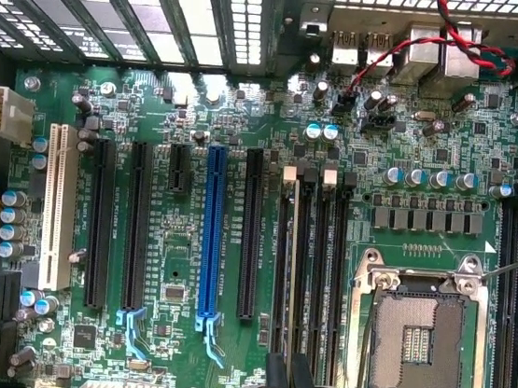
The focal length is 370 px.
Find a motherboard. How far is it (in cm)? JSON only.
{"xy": [212, 223], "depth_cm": 19.6}
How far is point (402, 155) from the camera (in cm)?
20.5
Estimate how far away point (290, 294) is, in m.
0.200
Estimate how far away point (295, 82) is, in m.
0.206
